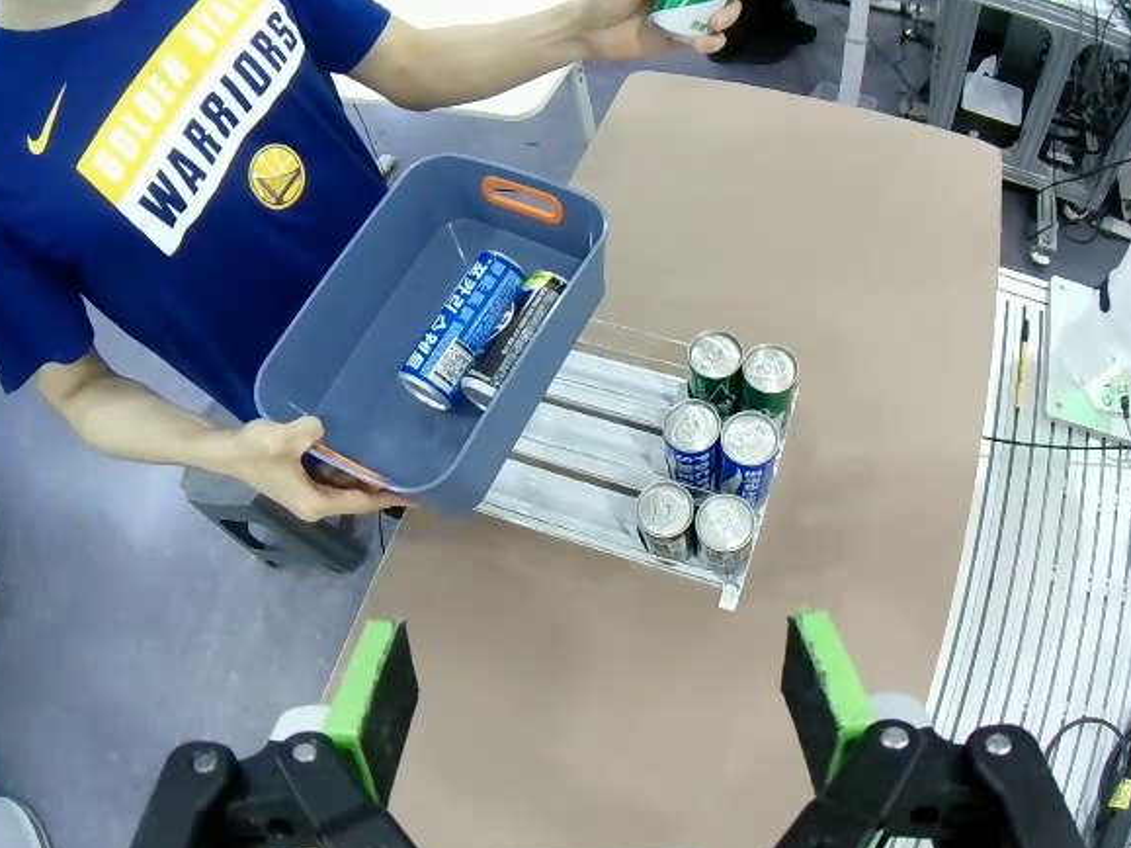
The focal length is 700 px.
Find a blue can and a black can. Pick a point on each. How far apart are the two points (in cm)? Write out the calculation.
Blue can: at (461, 327), depth ≈ 54.9 cm
Black can: at (520, 323), depth ≈ 56.5 cm
Offset across the image ≈ 4.5 cm
Depth offset = 56.5 - 54.9 = 1.6 cm
Distance = sqrt(offset across the image^2 + depth offset^2) = sqrt(4.5^2 + 1.6^2) = 4.8 cm
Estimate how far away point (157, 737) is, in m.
1.531
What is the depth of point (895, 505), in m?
0.701
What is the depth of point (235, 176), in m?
0.557
